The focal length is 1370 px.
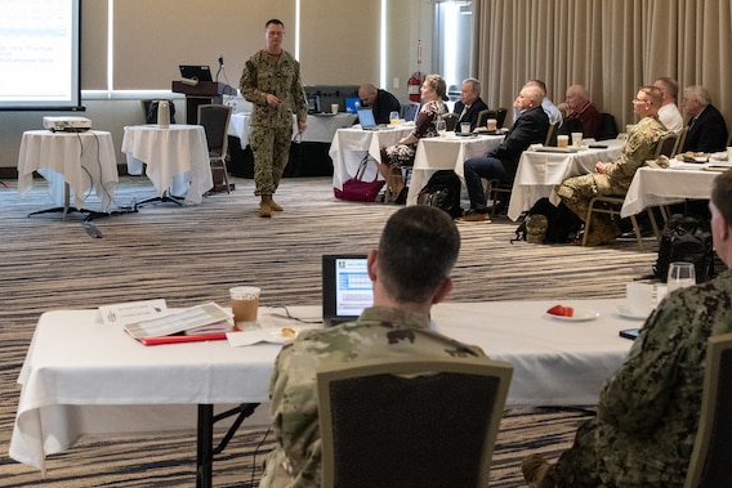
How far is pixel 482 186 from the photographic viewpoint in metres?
12.6

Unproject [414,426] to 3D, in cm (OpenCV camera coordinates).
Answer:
(10, 37, 274)

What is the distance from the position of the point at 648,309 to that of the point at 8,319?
4.73m

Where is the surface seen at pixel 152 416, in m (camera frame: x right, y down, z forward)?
(-0.61, 0.50, 4.00)

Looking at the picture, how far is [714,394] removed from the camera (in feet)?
9.92

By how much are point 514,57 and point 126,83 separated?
502cm

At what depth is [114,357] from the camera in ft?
11.6

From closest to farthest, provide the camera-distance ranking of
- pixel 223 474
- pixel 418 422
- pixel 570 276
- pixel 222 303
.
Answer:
pixel 418 422, pixel 223 474, pixel 222 303, pixel 570 276

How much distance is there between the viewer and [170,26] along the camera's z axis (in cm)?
1757

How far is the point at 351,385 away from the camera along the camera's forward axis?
8.78 feet

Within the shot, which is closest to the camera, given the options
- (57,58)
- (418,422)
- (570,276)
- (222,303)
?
(418,422)

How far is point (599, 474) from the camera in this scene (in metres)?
3.48

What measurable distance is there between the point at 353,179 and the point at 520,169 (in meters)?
3.39

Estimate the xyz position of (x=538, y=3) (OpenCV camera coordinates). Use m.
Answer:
(1.93, -2.71, 15.33)

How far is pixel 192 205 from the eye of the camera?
538 inches

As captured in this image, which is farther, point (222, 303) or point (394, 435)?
point (222, 303)

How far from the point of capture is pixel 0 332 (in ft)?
24.6

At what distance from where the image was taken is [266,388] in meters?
3.53

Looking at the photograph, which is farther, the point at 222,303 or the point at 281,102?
the point at 281,102

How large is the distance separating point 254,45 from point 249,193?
3.62 metres

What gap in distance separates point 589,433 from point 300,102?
32.2 feet

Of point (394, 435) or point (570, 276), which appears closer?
point (394, 435)

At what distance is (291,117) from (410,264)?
10.6 m
